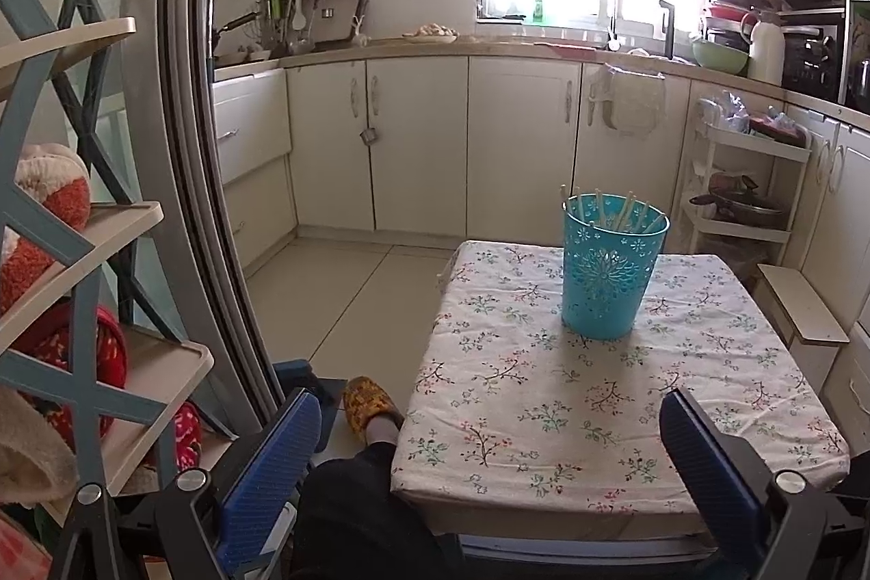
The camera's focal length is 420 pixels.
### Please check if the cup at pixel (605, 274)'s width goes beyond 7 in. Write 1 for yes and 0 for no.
0

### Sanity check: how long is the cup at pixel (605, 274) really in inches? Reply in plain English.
Around 7.7 in long.

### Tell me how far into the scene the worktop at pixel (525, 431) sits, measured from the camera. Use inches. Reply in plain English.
Roughly 15.5 in.

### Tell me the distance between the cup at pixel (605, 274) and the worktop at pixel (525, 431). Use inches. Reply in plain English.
Straight line: 7.9 in.

